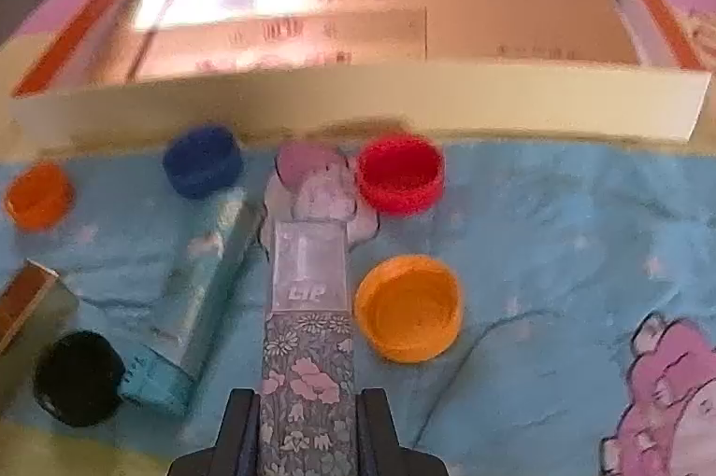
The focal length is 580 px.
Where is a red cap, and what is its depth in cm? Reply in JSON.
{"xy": [397, 176], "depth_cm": 20.0}
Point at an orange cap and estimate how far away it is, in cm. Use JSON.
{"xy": [408, 302], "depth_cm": 16.5}
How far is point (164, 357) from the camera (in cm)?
16.4
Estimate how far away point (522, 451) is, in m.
0.139
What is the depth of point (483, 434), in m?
0.144
